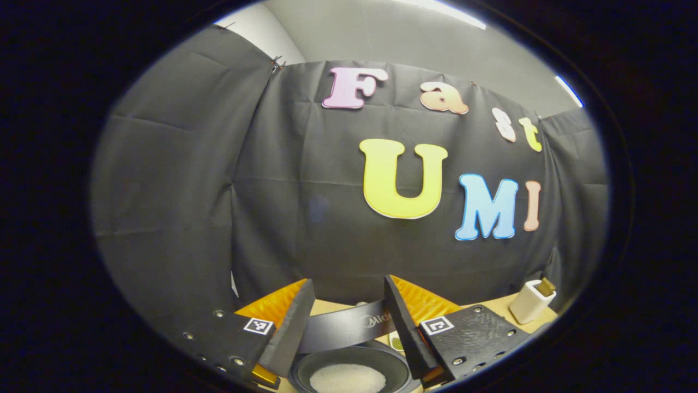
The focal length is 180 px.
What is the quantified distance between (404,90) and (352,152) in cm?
49.5

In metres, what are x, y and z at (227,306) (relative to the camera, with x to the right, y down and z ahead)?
(-0.552, 0.549, 0.476)

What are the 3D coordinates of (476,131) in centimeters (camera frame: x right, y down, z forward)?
(64.1, -38.5, 65.4)

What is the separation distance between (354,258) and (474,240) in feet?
1.757

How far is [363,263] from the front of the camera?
2.061ft

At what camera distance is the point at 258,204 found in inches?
25.16

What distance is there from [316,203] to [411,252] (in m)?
0.429

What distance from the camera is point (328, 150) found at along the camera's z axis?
661 millimetres

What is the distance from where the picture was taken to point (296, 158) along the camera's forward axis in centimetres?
66.0

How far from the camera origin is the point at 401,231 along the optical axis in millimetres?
630

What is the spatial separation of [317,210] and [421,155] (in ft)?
1.583

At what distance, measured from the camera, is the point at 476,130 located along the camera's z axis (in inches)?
25.76

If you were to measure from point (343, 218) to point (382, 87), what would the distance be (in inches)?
29.17

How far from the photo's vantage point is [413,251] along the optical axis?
621mm

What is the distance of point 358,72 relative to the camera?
0.714 metres

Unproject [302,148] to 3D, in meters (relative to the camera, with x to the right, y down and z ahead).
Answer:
(-0.198, -0.227, 0.664)

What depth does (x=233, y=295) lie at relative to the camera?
21.67 inches

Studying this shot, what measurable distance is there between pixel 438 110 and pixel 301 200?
2.598 feet
